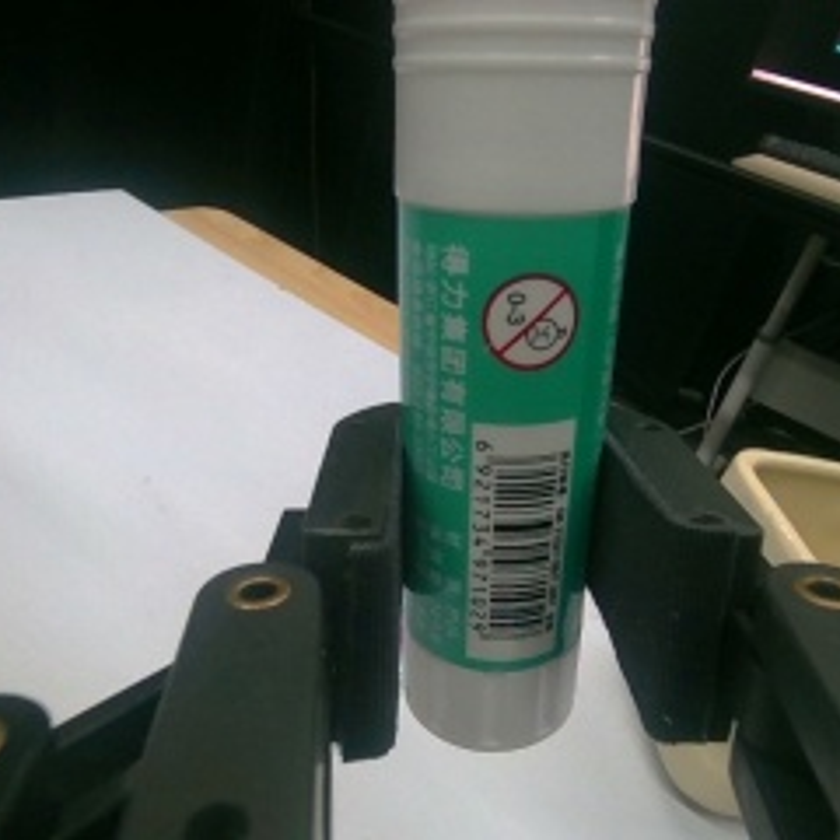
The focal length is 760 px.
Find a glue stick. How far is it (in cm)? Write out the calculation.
Pixel: (516, 404)
Opposite edges: (400, 376), (610, 376)
Apparent size = 610 - 400 = 210 px
True size ~ 2.3 cm
Distance from the camera = focal length * true size / apparent size = 760 * 2.3 / 210 = 8.3 cm
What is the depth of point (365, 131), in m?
1.381
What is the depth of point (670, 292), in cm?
172.4
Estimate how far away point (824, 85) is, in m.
1.388
